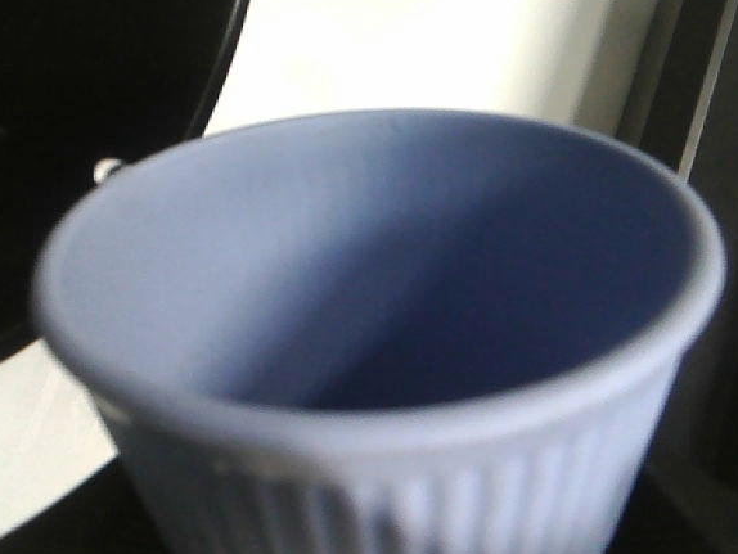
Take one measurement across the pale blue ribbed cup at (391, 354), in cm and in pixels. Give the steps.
Physical size ≈ 6.2 cm
Endpoints: (57, 354), (682, 354)
Size in the image = 682 - 57 = 625 px
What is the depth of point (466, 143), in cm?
11.7
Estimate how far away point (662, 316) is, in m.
0.065
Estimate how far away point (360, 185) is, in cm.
12.1
